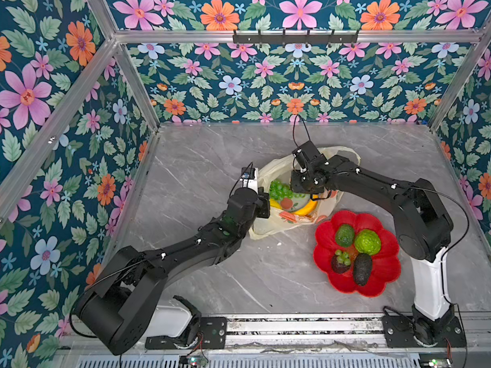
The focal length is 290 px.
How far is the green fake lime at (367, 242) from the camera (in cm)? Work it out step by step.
Real size ≈ 7.9 cm
Endpoints: (357, 232), (377, 252)
Size in the image = √((377 − 357)² + (252 − 232)²) = 28 px
Distance from the camera = focal length × real size / size in the image = 290 × 7.9 / 28 = 81.8 cm
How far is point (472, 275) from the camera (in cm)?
85.9
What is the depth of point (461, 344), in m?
0.73
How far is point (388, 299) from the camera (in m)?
0.81
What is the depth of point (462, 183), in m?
1.09
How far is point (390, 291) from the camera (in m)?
0.82
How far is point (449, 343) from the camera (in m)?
0.73
